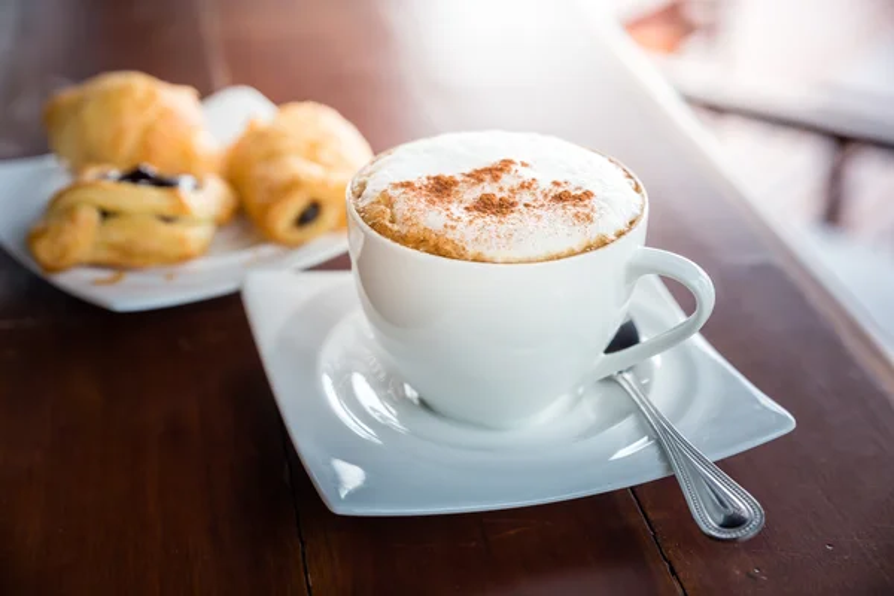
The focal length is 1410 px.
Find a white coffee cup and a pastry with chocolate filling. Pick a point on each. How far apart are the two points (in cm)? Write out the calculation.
White coffee cup: pixel (511, 319), depth: about 42.2 cm
Pastry with chocolate filling: pixel (130, 219), depth: about 56.4 cm
Gap across the image: about 15.1 cm
Depth gap = 56.4 - 42.2 = 14.2 cm
Distance = sqrt(gap across the image^2 + depth gap^2) = sqrt(15.1^2 + 14.2^2) = 20.7 cm
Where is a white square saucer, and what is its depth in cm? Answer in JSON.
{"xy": [462, 459], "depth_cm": 43.3}
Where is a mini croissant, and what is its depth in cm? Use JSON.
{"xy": [130, 125], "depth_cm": 63.2}
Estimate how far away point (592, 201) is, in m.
0.44
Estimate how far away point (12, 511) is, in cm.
43.1
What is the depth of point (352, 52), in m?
0.81
